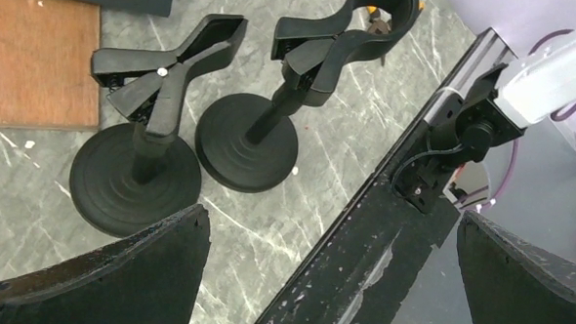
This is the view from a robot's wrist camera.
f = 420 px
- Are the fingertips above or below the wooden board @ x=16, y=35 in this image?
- below
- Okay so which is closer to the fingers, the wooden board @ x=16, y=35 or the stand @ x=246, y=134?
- the stand
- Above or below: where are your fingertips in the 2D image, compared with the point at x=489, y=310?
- above
